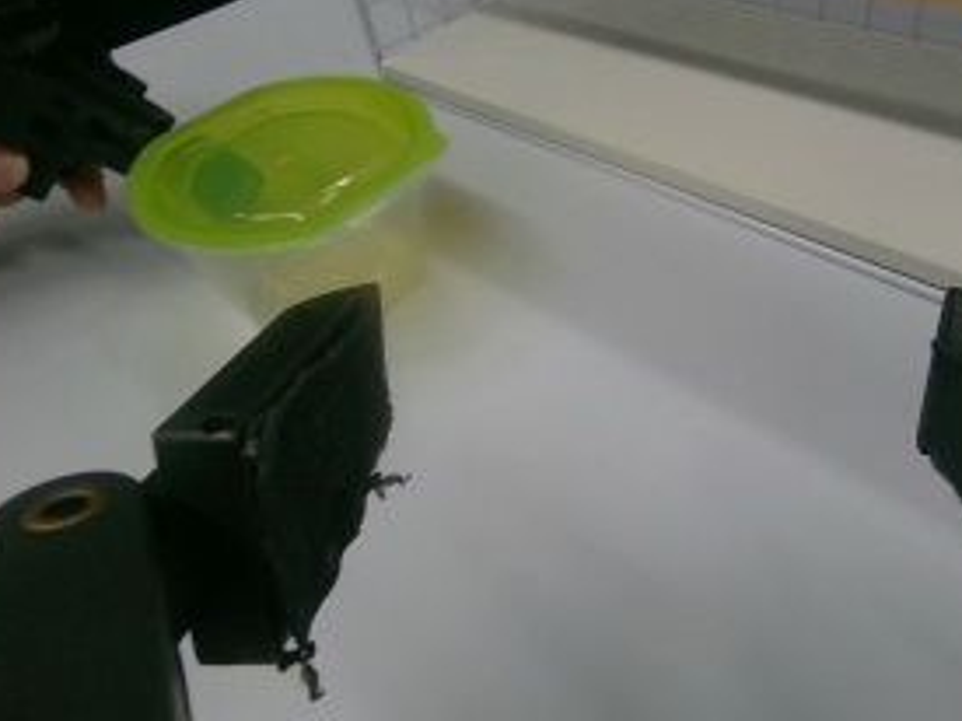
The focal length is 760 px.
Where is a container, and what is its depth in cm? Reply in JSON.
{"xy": [274, 187], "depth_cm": 29.0}
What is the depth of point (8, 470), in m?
0.255
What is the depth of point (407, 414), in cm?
25.5
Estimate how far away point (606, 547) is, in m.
0.212
